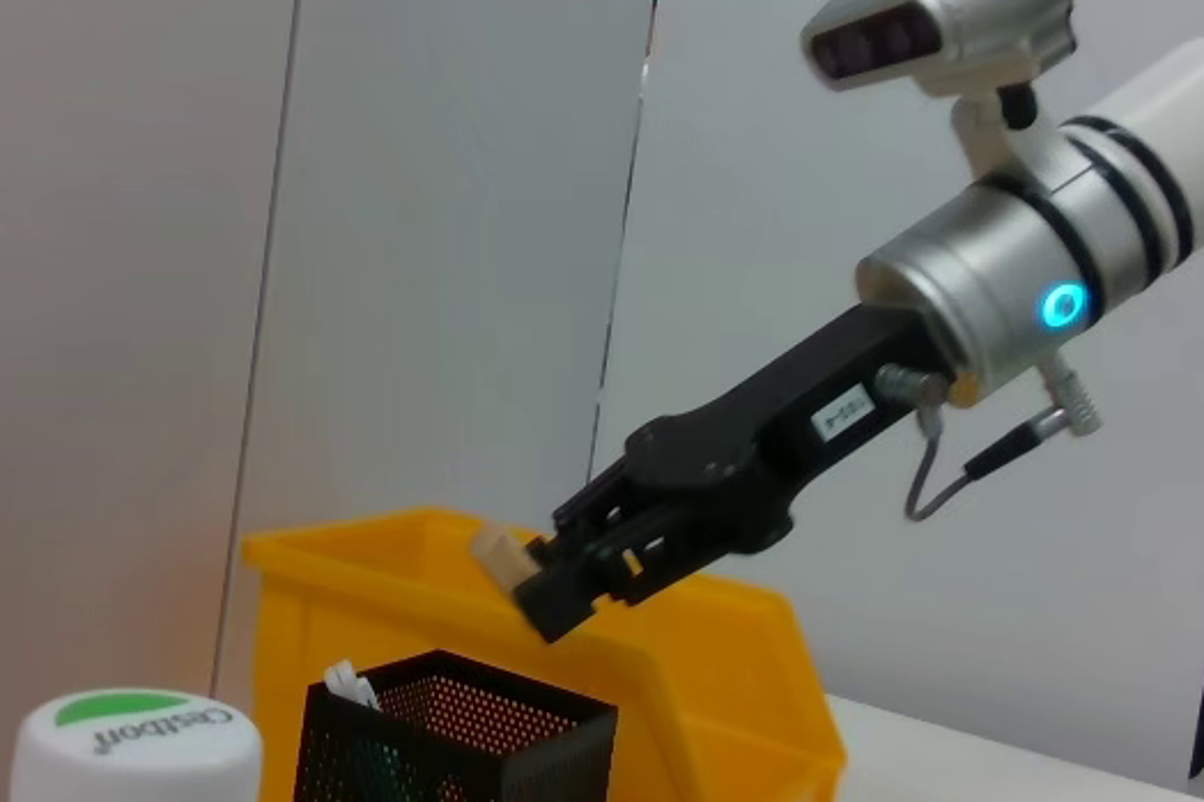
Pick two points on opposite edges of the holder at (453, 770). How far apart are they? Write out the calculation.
Real span ≈ 9.7 cm
Edge pixels: (297, 768), (610, 768)
Span in pixels = 610 - 297 = 313 px
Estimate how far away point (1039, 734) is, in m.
0.888
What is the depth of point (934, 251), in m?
0.452
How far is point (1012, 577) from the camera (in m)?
0.896
